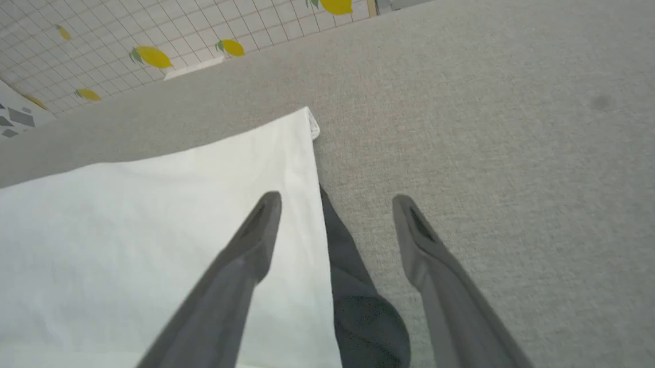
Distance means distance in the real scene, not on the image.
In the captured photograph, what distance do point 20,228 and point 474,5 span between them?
20.00 inches

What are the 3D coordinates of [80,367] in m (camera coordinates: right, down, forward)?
(-0.155, 0.116, 0.172)

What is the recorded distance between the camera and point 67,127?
0.387m

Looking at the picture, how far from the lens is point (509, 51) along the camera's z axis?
22.2 centimetres

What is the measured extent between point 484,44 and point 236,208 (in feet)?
0.800

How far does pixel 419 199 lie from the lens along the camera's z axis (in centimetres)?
17.1

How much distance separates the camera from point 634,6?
221 mm

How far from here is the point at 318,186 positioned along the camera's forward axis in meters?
0.185

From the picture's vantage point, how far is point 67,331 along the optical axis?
0.188m

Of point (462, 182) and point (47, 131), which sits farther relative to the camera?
point (47, 131)

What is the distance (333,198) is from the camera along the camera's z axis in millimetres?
187

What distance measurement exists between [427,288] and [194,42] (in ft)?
3.243

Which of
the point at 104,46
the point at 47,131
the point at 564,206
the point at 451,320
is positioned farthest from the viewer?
the point at 104,46

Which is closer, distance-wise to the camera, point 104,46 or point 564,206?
point 564,206

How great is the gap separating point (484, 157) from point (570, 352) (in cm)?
10.5

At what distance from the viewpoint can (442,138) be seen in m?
0.190

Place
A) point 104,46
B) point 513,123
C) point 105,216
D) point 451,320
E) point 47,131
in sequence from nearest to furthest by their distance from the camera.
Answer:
point 451,320 → point 513,123 → point 105,216 → point 47,131 → point 104,46

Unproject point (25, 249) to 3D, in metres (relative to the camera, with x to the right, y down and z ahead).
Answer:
(-0.275, 0.060, 0.245)

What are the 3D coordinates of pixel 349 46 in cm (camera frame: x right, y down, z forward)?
(2.3, -14.5, 29.3)

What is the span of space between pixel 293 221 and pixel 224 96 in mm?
192

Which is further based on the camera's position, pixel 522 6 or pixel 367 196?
pixel 522 6

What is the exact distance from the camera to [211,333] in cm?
6.0

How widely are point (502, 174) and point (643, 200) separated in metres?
0.065
